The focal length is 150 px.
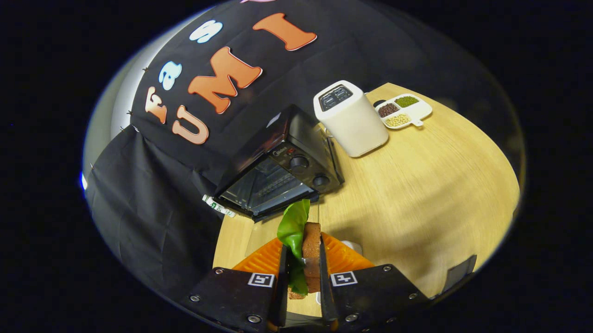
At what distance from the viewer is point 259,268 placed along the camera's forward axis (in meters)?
0.079

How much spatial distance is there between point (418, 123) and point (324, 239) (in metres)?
0.360

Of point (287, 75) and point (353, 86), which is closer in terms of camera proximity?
point (353, 86)

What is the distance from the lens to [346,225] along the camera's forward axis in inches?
11.49

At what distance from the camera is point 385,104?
38.4 centimetres

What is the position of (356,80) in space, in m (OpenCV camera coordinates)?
(0.239, -0.455, 0.504)

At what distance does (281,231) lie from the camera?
0.115 meters

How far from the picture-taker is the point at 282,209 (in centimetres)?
40.6

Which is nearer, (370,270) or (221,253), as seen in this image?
(370,270)

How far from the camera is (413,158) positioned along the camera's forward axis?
10.02 inches

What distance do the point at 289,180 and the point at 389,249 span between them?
344mm

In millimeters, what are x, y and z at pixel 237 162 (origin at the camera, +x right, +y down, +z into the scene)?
(-175, -34, 392)

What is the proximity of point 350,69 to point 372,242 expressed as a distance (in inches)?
27.18

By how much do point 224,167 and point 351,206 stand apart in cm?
97.3

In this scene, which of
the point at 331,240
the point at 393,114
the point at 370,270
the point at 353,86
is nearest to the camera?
the point at 370,270

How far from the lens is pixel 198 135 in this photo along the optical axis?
0.771m

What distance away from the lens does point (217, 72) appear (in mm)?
467

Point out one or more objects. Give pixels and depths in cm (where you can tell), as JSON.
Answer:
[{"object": "wooden table", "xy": [426, 194], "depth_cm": 20.4}, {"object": "white pop-up toaster", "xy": [350, 118], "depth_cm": 27.1}, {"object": "grey block", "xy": [458, 273]}, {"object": "orange ribbed plate", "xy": [344, 259], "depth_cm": 8.8}, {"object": "green lettuce leaf", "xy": [294, 224]}, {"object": "black toaster oven", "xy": [278, 171], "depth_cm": 52.3}]
